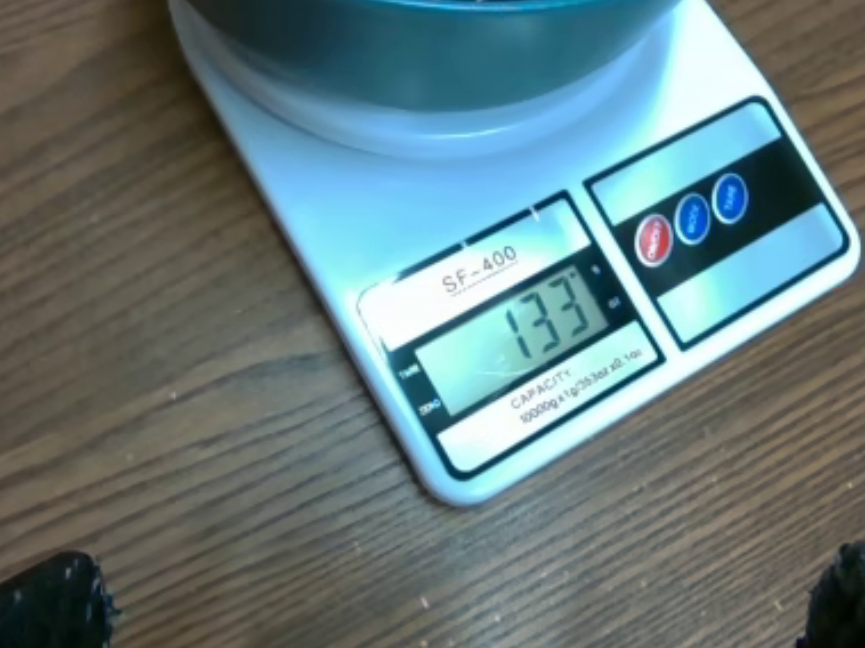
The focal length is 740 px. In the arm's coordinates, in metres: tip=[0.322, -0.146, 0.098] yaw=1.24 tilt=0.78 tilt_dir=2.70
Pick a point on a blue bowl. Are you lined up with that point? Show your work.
Blue bowl: at (373, 46)
Going straight down, the gripper lands at: (421, 587)
Error right in the picture ≈ -0.017 m
Error up in the picture ≈ 0.099 m
Picture right, in the arm's axes = (cos(yaw), sin(yaw)) = (cos(1.24), sin(1.24)) = (0.325, 0.946)
Picture up, in the arm's axes = (-sin(yaw), cos(yaw)) = (-0.946, 0.325)
Move = error right × picture right + error up × picture up = -0.017 × (0.325, 0.946) + 0.099 × (-0.946, 0.325) = (-0.099, 0.016) m
Target = tip + move = (0.322, -0.146) + (-0.099, 0.016) = (0.223, -0.130) m
Length of the move = √((-0.099)² + 0.016²) = 0.100 m
Lined up (within 0.02 m)? 0.100 ≥ 0.02, so no
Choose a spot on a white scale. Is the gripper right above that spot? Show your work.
White scale: at (551, 243)
Going straight down, the gripper lands at: (421, 587)
Error right in the picture ≈ 0.032 m
Error up in the picture ≈ 0.091 m
Picture right, in the arm's axes = (cos(yaw), sin(yaw)) = (cos(1.24), sin(1.24)) = (0.325, 0.946)
Picture up, in the arm's axes = (-sin(yaw), cos(yaw)) = (-0.946, 0.325)
Move = error right × picture right + error up × picture up = 0.032 × (0.325, 0.946) + 0.091 × (-0.946, 0.325) = (-0.076, 0.060) m
Target = tip + move = (0.322, -0.146) + (-0.076, 0.060) = (0.246, -0.086) m
Length of the move = √((-0.076)² + 0.060²) = 0.097 m
Lined up (within 0.02 m)? 0.097 ≥ 0.02, so no
